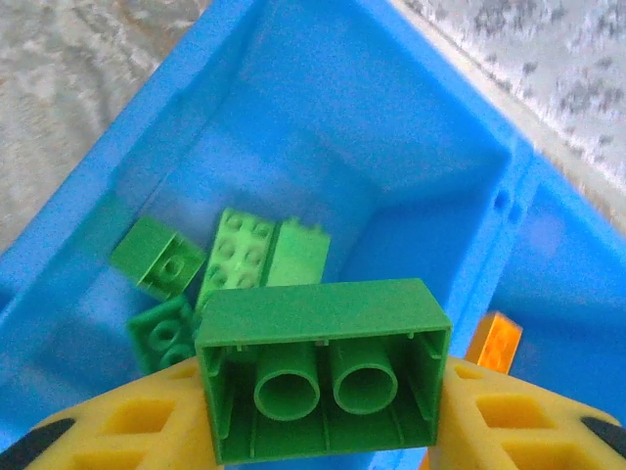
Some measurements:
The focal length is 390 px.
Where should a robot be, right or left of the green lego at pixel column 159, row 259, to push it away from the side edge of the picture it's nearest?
left
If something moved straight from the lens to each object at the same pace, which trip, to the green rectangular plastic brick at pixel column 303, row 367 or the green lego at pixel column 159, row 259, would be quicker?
the green rectangular plastic brick
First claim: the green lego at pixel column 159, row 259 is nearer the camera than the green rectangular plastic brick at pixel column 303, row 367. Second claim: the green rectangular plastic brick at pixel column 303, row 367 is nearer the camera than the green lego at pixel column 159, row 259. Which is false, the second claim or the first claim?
the first claim
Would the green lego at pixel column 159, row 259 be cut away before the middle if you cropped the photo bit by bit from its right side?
no
